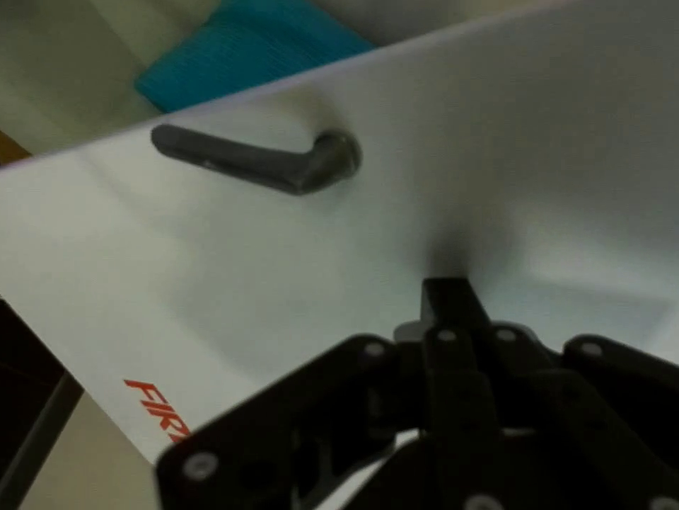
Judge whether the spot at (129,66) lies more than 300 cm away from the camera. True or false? False
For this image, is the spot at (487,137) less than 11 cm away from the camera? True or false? False
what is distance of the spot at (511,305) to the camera 17.4 cm
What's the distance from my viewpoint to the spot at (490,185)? 15.0 cm
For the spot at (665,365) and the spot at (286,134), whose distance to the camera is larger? The spot at (286,134)
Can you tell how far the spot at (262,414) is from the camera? 9.8 cm
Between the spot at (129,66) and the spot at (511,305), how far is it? 103.1 cm
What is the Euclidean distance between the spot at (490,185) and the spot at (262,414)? 9.2 cm
